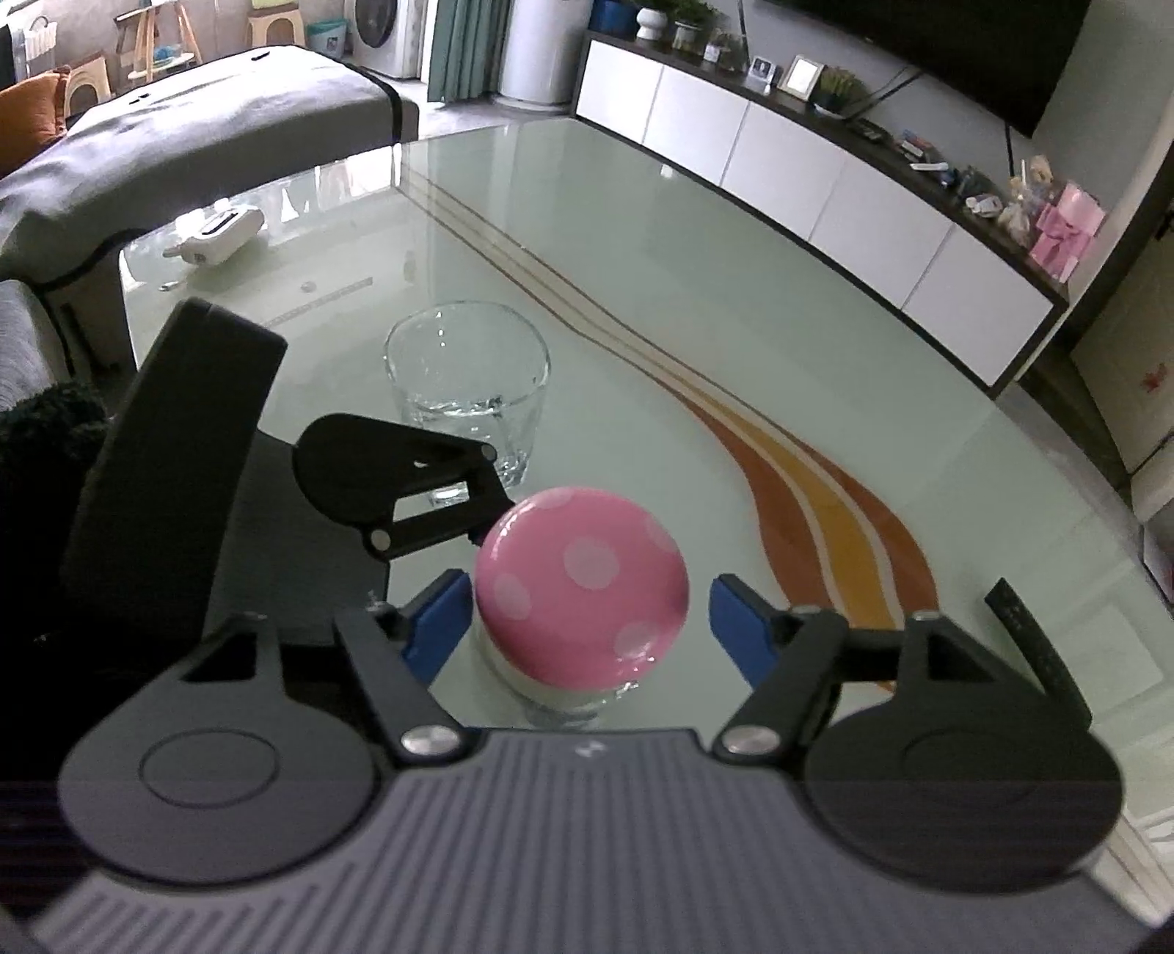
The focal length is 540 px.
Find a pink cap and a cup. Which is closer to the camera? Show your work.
Pink cap: at (580, 584), depth ≈ 14.5 cm
Cup: at (467, 365), depth ≈ 30.0 cm
Comparison: 14.5 < 30.0
Answer: pink cap
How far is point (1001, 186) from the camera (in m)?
1.53
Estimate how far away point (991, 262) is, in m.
1.44
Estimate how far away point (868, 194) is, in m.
1.65
